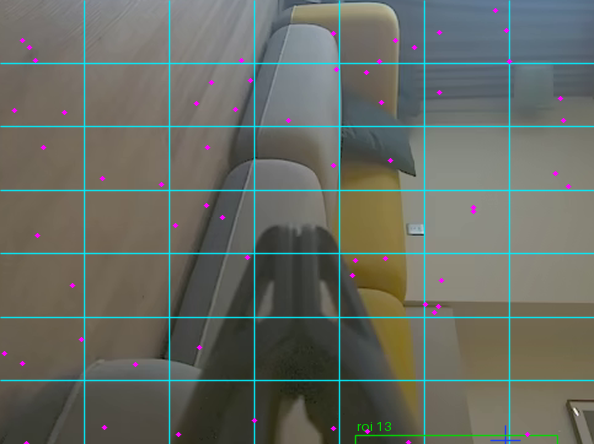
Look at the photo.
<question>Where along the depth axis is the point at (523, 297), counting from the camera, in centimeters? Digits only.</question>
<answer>278</answer>
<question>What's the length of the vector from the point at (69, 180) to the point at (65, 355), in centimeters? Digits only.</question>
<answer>28</answer>
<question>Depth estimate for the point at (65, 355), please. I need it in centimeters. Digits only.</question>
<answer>100</answer>
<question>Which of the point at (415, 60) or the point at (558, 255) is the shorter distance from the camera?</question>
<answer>point at (558, 255)</answer>
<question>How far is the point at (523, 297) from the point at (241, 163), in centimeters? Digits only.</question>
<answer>157</answer>
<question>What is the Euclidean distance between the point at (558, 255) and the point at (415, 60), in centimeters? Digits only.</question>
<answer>171</answer>
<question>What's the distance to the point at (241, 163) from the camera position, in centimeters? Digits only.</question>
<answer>194</answer>
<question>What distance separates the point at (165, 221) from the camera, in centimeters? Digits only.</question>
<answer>146</answer>
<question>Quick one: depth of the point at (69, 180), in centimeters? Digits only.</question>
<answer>100</answer>
